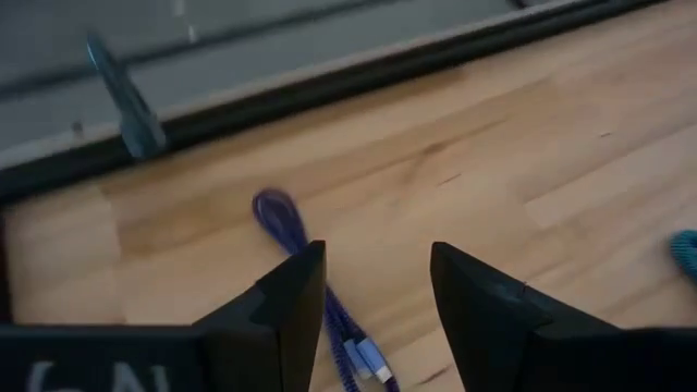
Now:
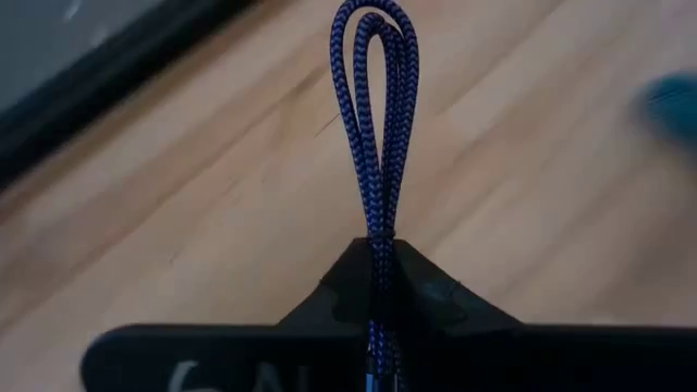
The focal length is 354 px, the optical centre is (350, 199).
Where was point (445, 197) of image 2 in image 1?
[520, 263]
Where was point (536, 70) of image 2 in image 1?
[603, 194]
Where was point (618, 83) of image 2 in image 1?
[660, 224]
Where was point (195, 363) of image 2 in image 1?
on the gripper
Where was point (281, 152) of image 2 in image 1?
[408, 190]
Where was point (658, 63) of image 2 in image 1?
[692, 220]
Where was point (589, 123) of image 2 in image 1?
[634, 246]
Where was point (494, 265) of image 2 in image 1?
hidden
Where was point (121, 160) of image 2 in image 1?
[290, 155]
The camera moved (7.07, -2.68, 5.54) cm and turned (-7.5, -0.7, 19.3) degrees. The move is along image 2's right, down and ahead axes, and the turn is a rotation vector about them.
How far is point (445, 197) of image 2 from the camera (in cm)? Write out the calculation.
Match in image 1: (520, 263)
Lens distortion: small
Without the rotation = (520, 263) rotated by (7.5, 0.7, -19.3) degrees = (528, 157)
Shift in x = 528 - 445 = 83 px
Pixels from centre = 528 - 350 = 178 px
Depth = (focal length * move right - pixels from centre * move ahead) / shift = (354 * 7.07 - 178 * 5.54) / 83 = (2502.78 - 986.12) / 83 = 1516.66 / 83 = 18.3 cm
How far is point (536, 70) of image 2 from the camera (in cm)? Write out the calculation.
Match in image 1: (603, 194)
Lens distortion: small
Without the rotation = (603, 194) rotated by (7.5, 0.7, -19.3) degrees = (592, 60)
Shift in x = 592 - 536 = 56 px
Pixels from centre = 592 - 350 = 242 px
Depth = (focal length * move right - pixels from centre * move ahead) / shift = (354 * 7.07 - 242 * 5.54) / 56 = (2502.78 - 1340.68) / 56 = 1162.1 / 56 = 20.8 cm
